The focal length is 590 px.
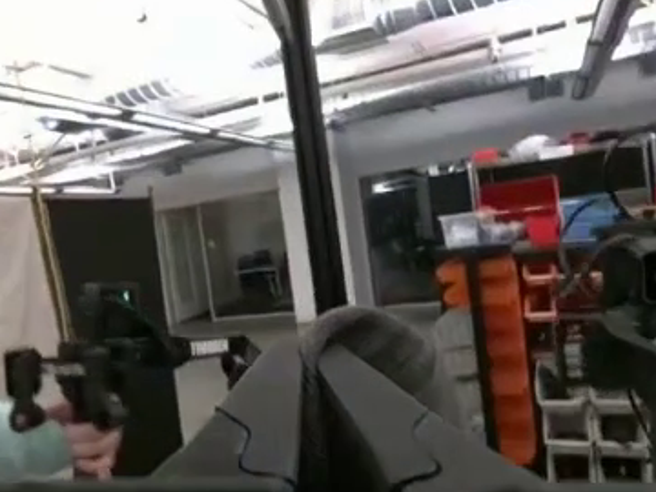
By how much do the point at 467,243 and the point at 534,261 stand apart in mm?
620

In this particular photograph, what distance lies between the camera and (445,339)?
3000 mm

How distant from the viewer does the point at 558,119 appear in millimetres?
5299

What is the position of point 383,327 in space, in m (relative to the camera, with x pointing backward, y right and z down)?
(-0.104, 0.009, 0.014)

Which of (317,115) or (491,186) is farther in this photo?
(491,186)

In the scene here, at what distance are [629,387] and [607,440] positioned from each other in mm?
1979

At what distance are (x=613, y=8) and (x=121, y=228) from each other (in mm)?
2900

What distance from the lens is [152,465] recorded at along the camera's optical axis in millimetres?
3006

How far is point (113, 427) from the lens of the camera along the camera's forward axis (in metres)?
0.480

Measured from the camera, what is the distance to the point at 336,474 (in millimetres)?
81

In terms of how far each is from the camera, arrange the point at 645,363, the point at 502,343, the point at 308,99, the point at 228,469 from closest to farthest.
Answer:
the point at 228,469 → the point at 645,363 → the point at 308,99 → the point at 502,343

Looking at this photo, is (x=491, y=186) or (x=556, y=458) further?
(x=491, y=186)

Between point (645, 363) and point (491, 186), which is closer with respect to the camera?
point (645, 363)

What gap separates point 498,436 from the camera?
2814mm

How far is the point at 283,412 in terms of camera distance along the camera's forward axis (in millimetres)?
73

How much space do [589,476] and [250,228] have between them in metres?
4.039

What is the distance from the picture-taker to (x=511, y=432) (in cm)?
276.2

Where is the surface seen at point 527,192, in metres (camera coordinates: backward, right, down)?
(-4.368, 1.372, -0.374)

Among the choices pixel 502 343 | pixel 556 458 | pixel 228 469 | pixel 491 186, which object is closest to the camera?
pixel 228 469

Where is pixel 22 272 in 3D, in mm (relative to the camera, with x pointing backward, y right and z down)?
(-2394, -1337, 115)

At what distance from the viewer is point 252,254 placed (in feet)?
18.860

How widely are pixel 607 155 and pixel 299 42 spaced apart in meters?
4.001

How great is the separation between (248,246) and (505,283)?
3.427 meters
